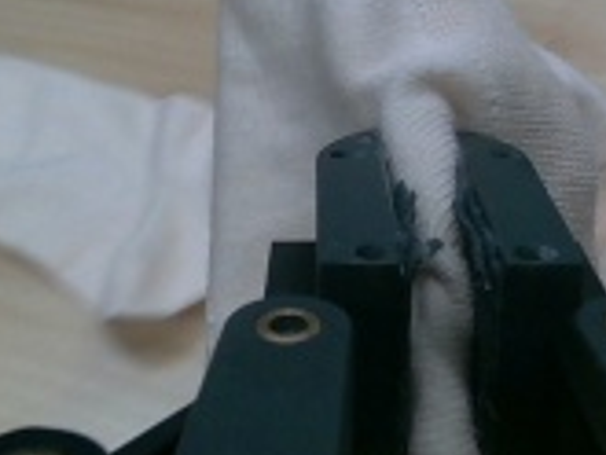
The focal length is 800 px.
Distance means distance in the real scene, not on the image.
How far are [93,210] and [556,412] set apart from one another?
0.22m

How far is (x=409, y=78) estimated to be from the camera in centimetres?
9.2

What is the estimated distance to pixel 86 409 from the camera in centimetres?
23.8

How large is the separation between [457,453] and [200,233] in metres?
0.19

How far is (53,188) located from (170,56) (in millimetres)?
79

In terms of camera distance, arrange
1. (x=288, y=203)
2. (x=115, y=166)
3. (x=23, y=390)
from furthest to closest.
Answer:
(x=115, y=166) → (x=23, y=390) → (x=288, y=203)

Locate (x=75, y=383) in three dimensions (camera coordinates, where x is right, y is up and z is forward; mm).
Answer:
(-66, -45, 244)

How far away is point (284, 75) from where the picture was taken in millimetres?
109

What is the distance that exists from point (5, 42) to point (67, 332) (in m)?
0.16

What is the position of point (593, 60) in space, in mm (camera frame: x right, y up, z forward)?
(107, 61, 283)

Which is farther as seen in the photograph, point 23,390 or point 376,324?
point 23,390

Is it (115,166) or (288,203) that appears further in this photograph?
(115,166)

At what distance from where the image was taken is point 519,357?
7.1cm

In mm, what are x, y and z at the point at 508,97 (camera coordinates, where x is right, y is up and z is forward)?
(25, 16, 96)

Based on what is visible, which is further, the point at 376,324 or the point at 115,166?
the point at 115,166

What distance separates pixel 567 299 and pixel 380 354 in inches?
0.67

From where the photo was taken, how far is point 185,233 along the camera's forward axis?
25.9cm

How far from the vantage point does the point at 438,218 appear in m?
0.08

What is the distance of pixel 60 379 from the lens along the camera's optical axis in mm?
245

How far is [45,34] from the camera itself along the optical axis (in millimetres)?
351

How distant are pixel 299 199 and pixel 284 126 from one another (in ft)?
0.04

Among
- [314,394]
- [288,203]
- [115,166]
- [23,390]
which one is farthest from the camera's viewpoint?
[115,166]

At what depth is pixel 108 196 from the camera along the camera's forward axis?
0.28 m
